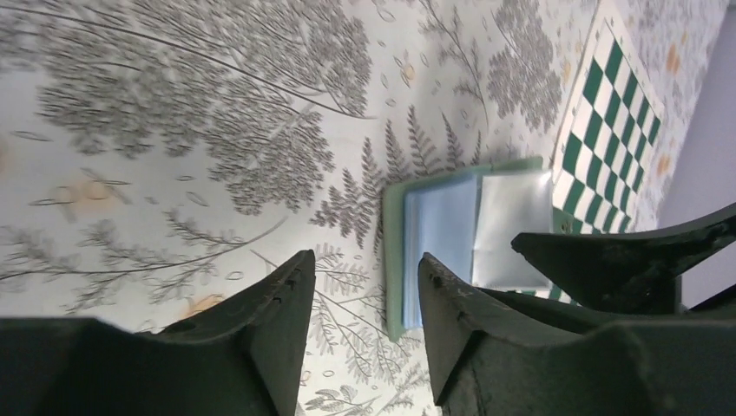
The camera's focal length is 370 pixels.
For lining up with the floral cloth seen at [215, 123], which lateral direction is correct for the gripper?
left
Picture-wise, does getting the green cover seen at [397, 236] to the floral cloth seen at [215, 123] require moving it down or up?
up
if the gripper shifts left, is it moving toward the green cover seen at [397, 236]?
no
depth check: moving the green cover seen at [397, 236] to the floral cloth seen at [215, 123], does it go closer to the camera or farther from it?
closer
